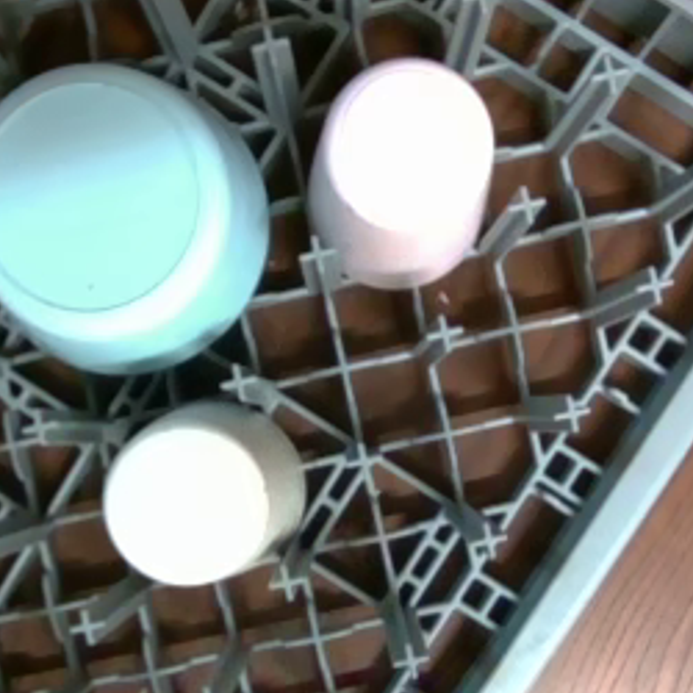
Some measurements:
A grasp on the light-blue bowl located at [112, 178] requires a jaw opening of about 11.2 cm.
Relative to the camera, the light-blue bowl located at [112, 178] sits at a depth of 31.8 cm.
